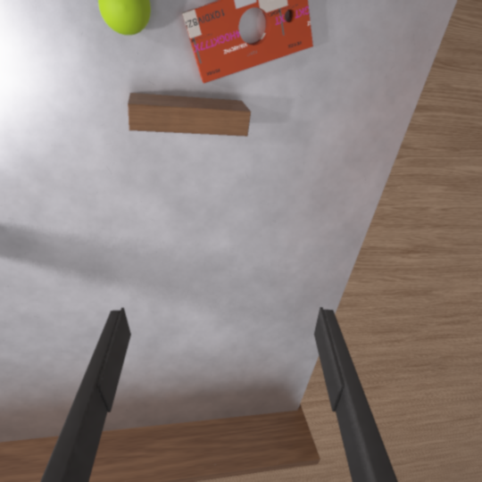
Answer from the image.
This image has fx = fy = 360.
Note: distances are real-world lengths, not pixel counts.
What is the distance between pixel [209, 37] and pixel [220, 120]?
~74 mm
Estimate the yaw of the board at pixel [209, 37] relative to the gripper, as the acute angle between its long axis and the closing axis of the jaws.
~15 degrees
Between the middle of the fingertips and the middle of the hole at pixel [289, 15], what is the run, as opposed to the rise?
~141 mm
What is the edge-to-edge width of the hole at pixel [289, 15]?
~11 mm
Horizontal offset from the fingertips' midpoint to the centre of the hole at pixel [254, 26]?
~112 mm
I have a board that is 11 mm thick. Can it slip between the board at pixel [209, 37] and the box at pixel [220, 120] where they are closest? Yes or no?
yes
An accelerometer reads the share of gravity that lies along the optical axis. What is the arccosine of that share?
~37 degrees
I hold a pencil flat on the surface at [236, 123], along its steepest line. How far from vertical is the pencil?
~90 degrees
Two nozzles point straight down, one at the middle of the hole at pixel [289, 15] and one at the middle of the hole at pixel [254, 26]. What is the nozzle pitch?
~34 mm
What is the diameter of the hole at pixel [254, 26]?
~30 mm
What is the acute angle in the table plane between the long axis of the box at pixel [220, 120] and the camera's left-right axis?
~7 degrees
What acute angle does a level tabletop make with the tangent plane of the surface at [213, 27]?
~0 degrees
